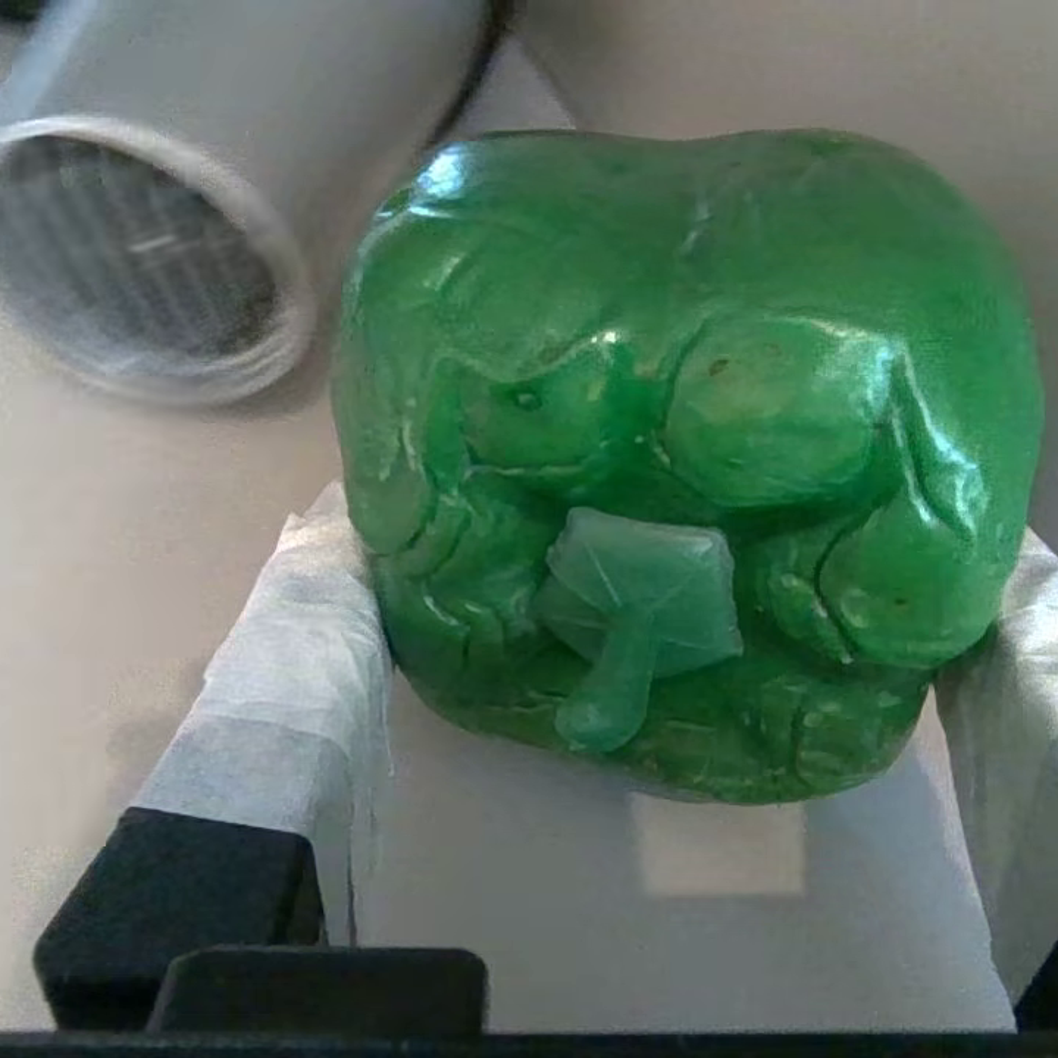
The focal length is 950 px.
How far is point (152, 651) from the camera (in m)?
0.142
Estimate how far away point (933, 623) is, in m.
0.085
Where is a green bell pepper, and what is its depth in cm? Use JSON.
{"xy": [686, 443], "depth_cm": 7.9}
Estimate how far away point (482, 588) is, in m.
0.093
